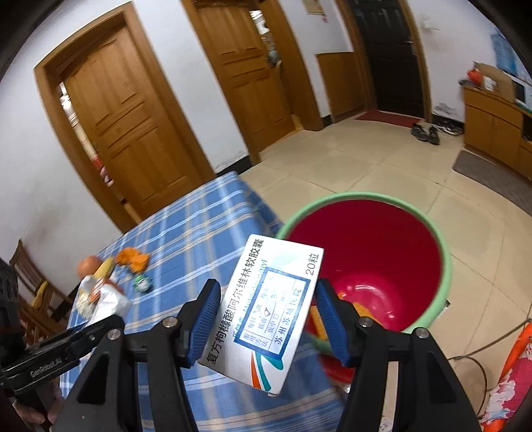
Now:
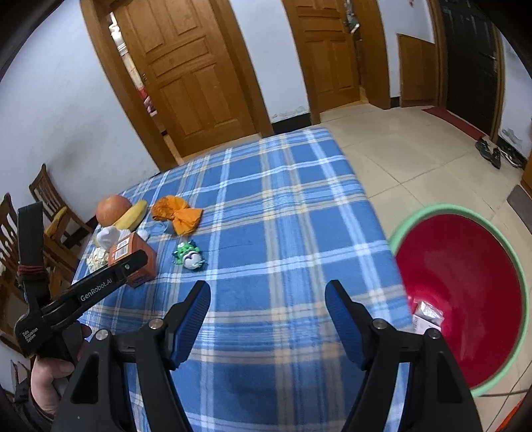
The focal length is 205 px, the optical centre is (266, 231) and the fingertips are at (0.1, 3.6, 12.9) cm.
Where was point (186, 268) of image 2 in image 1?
[141, 291]
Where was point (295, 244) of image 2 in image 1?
[203, 259]
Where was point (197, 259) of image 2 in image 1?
[146, 283]
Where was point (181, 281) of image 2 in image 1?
[140, 302]
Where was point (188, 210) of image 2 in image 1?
[140, 255]
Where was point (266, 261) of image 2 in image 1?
[186, 274]
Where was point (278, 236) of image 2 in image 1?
[194, 257]
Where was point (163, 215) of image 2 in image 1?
[123, 261]
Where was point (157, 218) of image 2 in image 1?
[120, 264]
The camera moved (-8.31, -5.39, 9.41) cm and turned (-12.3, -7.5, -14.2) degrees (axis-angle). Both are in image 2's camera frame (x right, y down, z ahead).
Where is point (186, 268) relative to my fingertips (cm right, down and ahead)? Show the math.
Match in image 1: (141, 291)
Lens distortion: too large to triangulate
Estimated depth ≈ 22.0 cm
Right of the camera ≈ -9.2 cm
Down from the camera ≈ 4.4 cm
From the fingertips = (right, down, depth) − fingertips = (-9.2, 4.4, 22.0) − (0.1, 3.6, 12.9) = (-9.3, 0.8, 9.1) cm
Between the fingers? no
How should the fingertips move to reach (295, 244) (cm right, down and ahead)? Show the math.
Match in image 1: (203, 259)
Lens distortion: too large to triangulate
Estimated depth ≈ 20.2 cm
Right of the camera = (x − centre x) × depth ÷ focal length = (295 − 266) × 20.2 ÷ 205 = 2.9 cm
Down from the camera = (y − centre y) × depth ÷ focal length = (244 − 231) × 20.2 ÷ 205 = 1.3 cm
From the fingertips = (right, down, depth) − fingertips = (2.9, 1.3, 20.2) − (0.1, 3.6, 12.9) = (2.8, -2.3, 7.3) cm
Between the fingers? no
